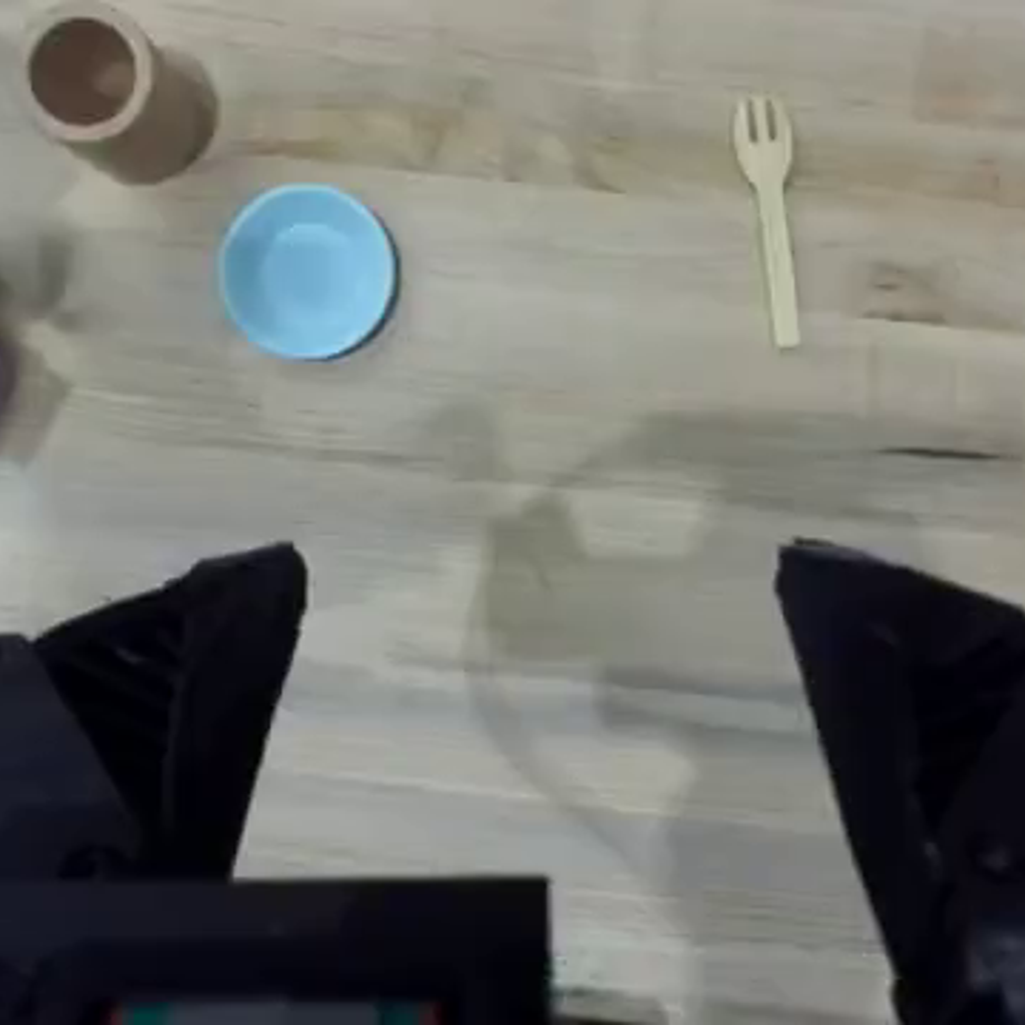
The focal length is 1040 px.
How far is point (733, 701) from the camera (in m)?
0.484
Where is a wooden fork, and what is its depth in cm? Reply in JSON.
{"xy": [770, 206], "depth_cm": 47.4}
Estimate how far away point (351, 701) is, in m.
0.489
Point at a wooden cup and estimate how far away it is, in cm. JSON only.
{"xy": [109, 89], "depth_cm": 46.1}
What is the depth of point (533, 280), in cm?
48.1
